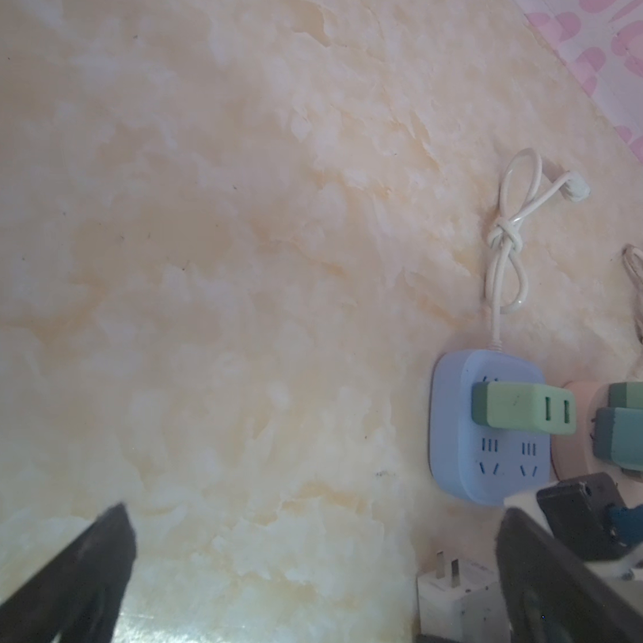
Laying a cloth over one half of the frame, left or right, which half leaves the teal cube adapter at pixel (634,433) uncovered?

left

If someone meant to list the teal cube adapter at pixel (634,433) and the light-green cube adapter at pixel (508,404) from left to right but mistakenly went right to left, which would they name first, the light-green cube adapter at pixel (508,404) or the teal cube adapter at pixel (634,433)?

the teal cube adapter

